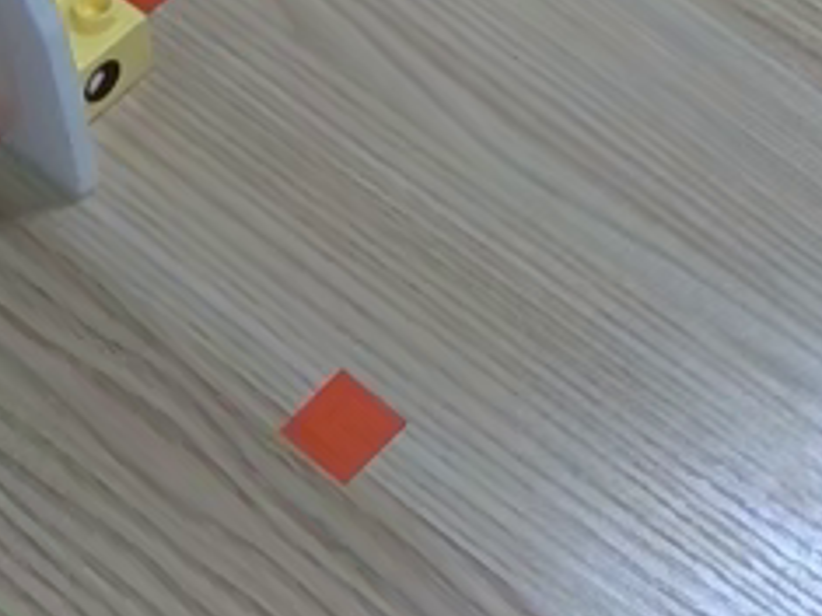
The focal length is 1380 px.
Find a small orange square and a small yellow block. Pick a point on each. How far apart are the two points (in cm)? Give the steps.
Small orange square: pixel (344, 425), depth ~ 29.9 cm
Small yellow block: pixel (110, 40), depth ~ 30.6 cm
Difference across the image ~ 10.1 cm
Depth difference = 30.6 - 29.9 = 0.7 cm
Total distance = sqrt(difference across the image**2 + depth difference**2) = sqrt(10.1**2 + 0.7**2) = 10.1 cm
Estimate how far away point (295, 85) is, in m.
0.333
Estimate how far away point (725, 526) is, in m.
0.303
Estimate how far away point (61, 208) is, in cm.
31.1
